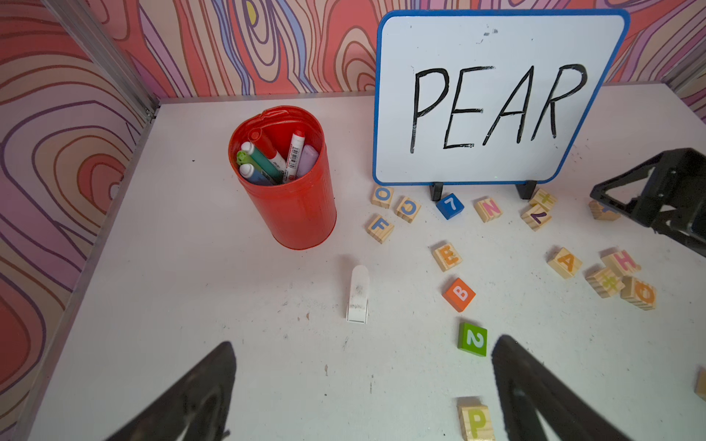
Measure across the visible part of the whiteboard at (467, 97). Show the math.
True size: about 29.9 cm
Endpoints: (375, 98), (594, 97)
Apparent size = sqrt((594 - 375)^2 + (98 - 97)^2) = 219 px
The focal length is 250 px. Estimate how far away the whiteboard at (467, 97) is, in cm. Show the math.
Depth = focal length * true size / apparent size = 250 * 29.9 / 219 = 34.1 cm
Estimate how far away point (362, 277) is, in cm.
31.0
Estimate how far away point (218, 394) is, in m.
0.084
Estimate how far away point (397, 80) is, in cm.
32.1
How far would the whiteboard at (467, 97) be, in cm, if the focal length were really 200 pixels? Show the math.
Depth = focal length * true size / apparent size = 200 * 29.9 / 219 = 27.3 cm
